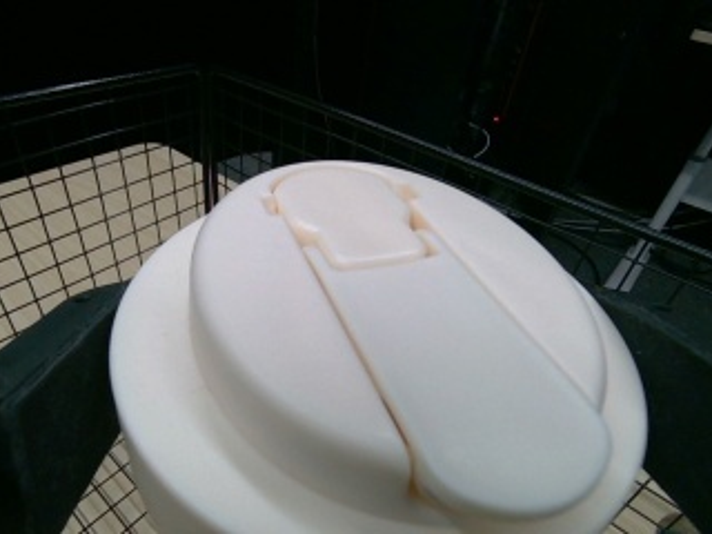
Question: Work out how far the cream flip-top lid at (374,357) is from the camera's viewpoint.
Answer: 0.062 m.

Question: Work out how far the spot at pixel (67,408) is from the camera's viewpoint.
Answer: 0.065 m.

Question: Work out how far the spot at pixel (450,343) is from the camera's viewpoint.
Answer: 0.066 m.

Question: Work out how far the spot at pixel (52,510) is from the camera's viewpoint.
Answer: 0.063 m.

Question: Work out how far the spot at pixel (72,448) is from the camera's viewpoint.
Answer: 0.067 m.

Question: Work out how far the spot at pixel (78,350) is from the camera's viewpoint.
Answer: 0.067 m.

